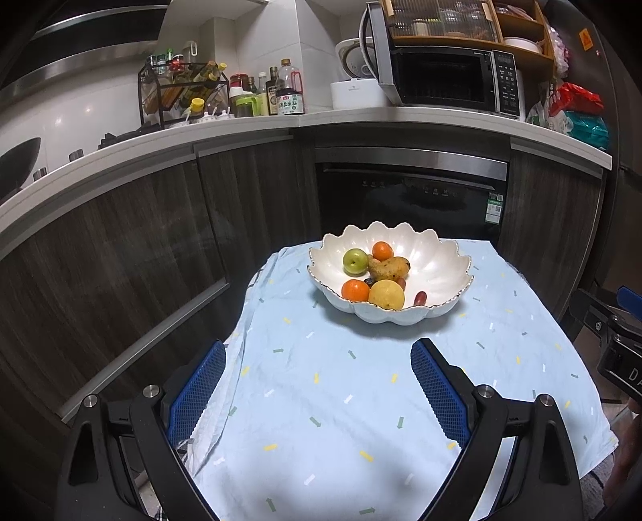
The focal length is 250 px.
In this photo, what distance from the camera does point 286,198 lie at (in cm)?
74.9

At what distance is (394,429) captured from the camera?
0.217 metres

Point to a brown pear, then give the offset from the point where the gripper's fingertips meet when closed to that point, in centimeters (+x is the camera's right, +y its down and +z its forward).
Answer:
(389,267), offset (12.6, -4.4, 29.0)

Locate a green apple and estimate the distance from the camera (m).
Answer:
[355, 261], 0.447 m

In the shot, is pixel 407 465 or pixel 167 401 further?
pixel 407 465

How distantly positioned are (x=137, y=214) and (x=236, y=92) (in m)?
0.707

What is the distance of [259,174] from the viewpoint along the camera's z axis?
62.4 centimetres

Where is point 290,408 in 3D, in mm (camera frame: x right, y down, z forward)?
(-31, 156, 252)

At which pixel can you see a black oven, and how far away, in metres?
[409,200], 0.656 metres

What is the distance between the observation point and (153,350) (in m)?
0.451

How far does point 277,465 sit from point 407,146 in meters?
0.718

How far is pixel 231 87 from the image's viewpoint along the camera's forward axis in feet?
2.479

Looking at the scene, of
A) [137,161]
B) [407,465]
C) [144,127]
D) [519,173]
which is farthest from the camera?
[144,127]

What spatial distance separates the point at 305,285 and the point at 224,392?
9.84 inches

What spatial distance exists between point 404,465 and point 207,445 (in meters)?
0.209

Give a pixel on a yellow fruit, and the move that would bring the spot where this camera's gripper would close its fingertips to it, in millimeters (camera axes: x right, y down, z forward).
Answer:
(386,295), offset (96, -4, 204)

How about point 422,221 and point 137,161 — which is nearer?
point 137,161

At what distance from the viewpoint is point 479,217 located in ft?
1.834

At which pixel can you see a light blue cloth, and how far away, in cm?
[341,401], 25.7 cm

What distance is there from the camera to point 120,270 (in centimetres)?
36.3

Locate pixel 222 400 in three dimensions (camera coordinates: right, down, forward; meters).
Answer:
(-0.118, 0.157, 0.258)

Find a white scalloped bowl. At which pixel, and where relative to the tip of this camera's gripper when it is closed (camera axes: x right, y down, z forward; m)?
(441, 269), offset (0.237, -0.042, 0.299)

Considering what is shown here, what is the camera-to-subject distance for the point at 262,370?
11.89 inches
